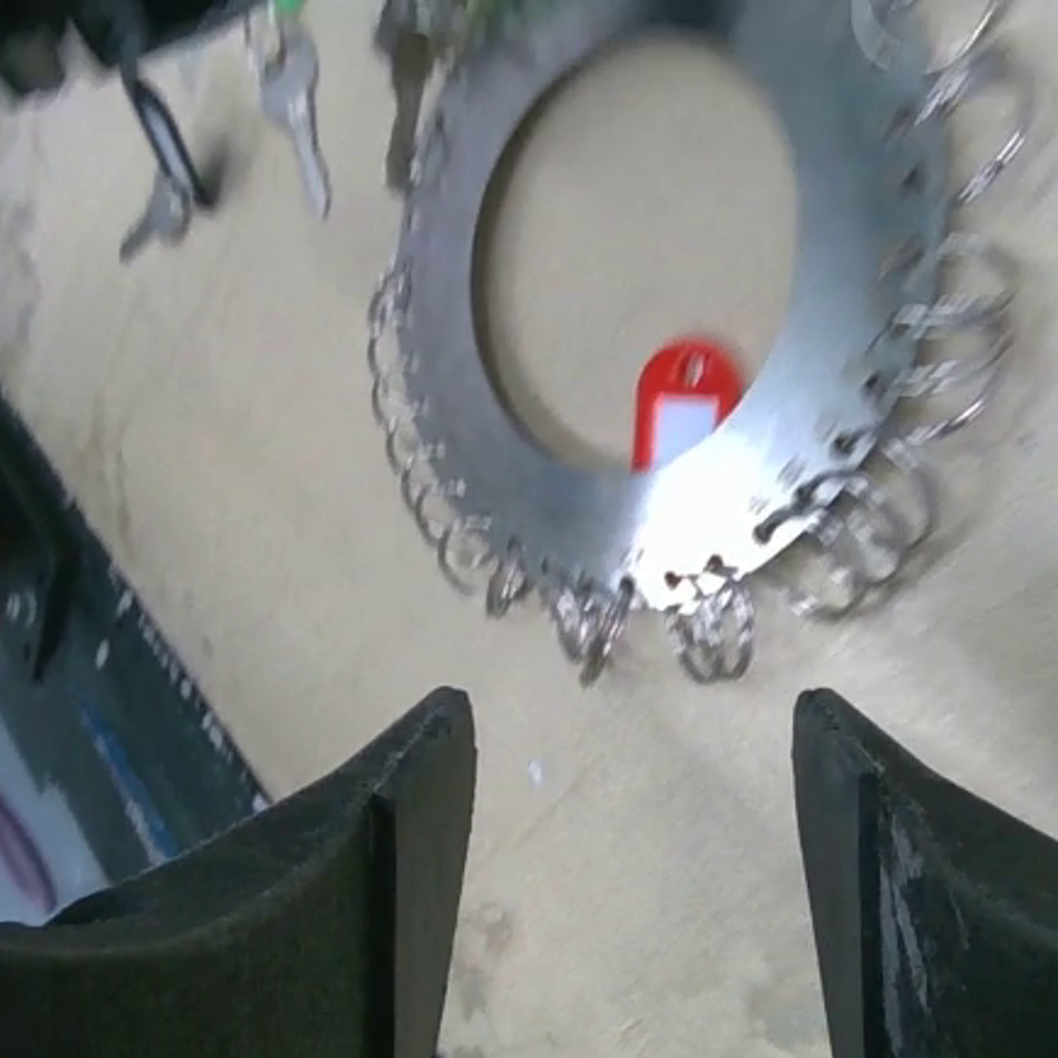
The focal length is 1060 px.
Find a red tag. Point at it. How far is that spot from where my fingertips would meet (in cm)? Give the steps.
Where the fingertips would meet: at (633, 708), depth ≈ 15.0 cm
Red tag: at (691, 387), depth ≈ 20.8 cm
Ahead = object depth - fingertip depth = 20.8 - 15.0 = 5.8 cm
Right of the fingertips ≈ 1.1 cm
Down from the fingertips ≈ -5.7 cm
Straight-line distance = √(ahead² + right² + down²) = √(5.8² + 1.1² + (-5.7)²) = 8.2 cm
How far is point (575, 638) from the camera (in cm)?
24.0
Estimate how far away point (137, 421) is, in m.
0.378
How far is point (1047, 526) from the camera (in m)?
0.168
